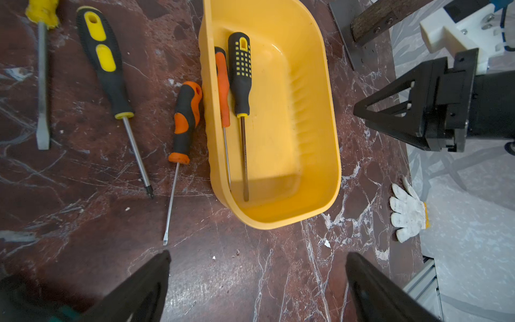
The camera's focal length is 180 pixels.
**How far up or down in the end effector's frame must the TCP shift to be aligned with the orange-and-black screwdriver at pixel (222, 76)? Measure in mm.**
It's 75 mm up.

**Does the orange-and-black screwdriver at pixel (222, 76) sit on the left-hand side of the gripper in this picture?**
Yep.

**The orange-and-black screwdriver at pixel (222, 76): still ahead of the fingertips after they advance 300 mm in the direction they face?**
Nope.

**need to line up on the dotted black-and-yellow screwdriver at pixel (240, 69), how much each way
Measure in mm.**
About 18 mm left and 81 mm up.

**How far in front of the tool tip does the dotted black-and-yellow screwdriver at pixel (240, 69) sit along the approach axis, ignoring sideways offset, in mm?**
Estimated 170 mm.

